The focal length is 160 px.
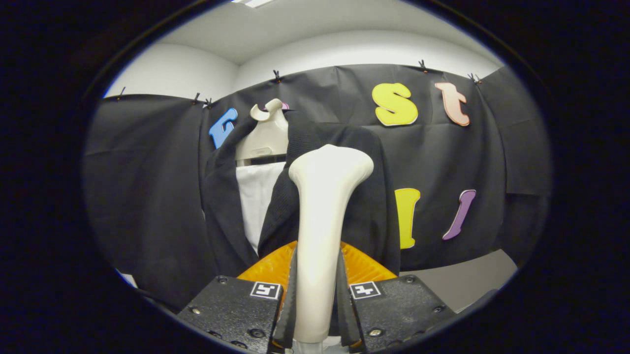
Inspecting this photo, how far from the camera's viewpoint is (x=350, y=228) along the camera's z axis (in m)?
0.20

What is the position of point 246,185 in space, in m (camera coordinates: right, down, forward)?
(-0.122, 0.011, 0.246)

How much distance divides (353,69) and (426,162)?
0.58 m

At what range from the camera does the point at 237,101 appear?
70.9cm

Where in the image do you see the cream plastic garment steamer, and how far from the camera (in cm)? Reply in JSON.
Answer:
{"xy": [322, 231], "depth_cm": 11.1}

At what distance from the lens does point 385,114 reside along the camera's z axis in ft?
1.75

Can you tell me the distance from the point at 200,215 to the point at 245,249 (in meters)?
0.73

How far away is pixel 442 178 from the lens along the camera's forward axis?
19.39 inches

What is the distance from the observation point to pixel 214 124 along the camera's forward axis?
29.04 inches

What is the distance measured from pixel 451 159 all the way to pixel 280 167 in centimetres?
64.5

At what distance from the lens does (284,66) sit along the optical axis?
966 mm

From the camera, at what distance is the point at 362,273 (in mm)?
81

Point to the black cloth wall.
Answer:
[147,196]

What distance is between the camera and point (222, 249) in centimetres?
24.0

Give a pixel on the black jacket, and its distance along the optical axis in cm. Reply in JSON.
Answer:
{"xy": [369, 210], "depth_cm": 21.0}

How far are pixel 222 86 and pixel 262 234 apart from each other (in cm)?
170.7

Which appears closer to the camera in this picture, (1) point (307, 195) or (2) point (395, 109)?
(1) point (307, 195)

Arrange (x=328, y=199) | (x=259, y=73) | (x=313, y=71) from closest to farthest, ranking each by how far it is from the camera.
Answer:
(x=328, y=199)
(x=313, y=71)
(x=259, y=73)

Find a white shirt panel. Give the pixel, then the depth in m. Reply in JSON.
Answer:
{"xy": [256, 196], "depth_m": 0.241}

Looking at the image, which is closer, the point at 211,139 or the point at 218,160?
the point at 218,160

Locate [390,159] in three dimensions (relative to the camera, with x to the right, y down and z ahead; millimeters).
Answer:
(263, -86, 543)
